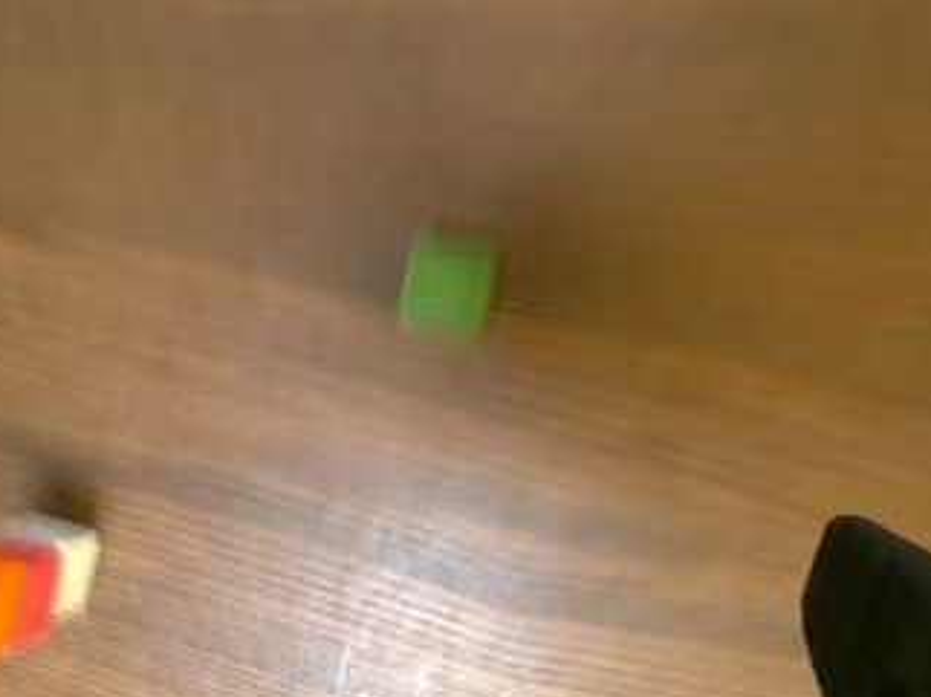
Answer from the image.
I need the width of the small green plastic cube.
around 2.8 cm
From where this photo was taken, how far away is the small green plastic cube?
around 30.1 cm
